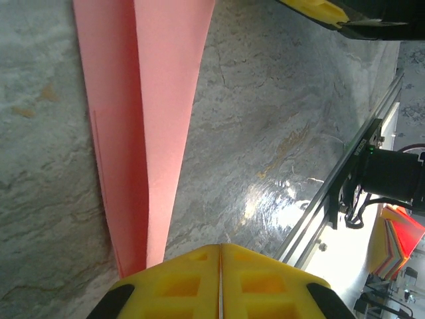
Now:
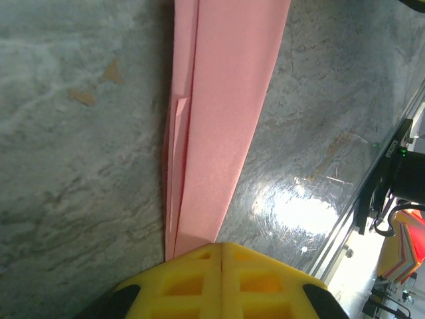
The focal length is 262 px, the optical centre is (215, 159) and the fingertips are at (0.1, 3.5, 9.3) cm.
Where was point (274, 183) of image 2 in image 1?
[218, 178]
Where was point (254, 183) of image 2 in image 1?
[195, 178]
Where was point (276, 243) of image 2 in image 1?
[229, 232]
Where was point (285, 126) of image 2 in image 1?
[222, 129]
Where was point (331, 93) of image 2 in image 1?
[272, 98]
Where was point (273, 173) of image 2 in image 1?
[215, 169]
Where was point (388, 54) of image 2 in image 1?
[339, 61]
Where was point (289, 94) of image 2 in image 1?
[223, 101]
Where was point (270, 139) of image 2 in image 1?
[207, 140]
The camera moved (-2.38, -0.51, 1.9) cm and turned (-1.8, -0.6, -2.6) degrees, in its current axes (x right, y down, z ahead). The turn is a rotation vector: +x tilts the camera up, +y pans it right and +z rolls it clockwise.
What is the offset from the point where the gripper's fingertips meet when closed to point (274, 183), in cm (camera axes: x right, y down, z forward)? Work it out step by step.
In image 1: (218, 178)
Lens distortion: small
With the camera's turn undone = (218, 178) rotated by (1.8, 0.6, 2.6) degrees = (220, 170)
Disparity in x = 220 - 274 = -54 px
Pixels from centre = 220 - 215 = 5 px
Depth = (focal length · move right - pixels from centre · move ahead) / disparity = (262 · (-2.38) - 5 · 1.9) / (-54) = (-623.56 - 9.5) / (-54) = -633.06 / (-54) = 11.7 cm
Right of the camera = (x - centre x) · depth / focal length = (274 - 215) · 11.7 / 262 = 2.6 cm
Down from the camera = (y - centre y) · depth / focal length = (183 - 159) · 11.7 / 262 = 1.1 cm
Offset = (right, down, depth) - fingertips = (2.6, 1.1, 11.7) - (0.1, 3.5, 9.3) = (2.5, -2.4, 2.4) cm
Between the fingers? no
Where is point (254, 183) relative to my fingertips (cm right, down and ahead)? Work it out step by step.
In image 1: (195, 178)
Lens distortion: small
With the camera's turn undone = (195, 178) rotated by (1.8, 0.6, 2.6) degrees = (197, 169)
Disparity in x = 197 - 254 = -57 px
Pixels from centre = 197 - 215 = -18 px
Depth = (focal length · move right - pixels from centre · move ahead) / disparity = (262 · (-2.38) - (-18) · 1.9) / (-57) = (-623.56 - (-34.2)) / (-57) = -589.36 / (-57) = 10.3 cm
Right of the camera = (x - centre x) · depth / focal length = (254 - 215) · 10.3 / 262 = 1.5 cm
Down from the camera = (y - centre y) · depth / focal length = (183 - 159) · 10.3 / 262 = 0.9 cm
Offset = (right, down, depth) - fingertips = (1.5, 0.9, 10.3) - (0.1, 3.5, 9.3) = (1.4, -2.6, 1.0) cm
Between the fingers? no
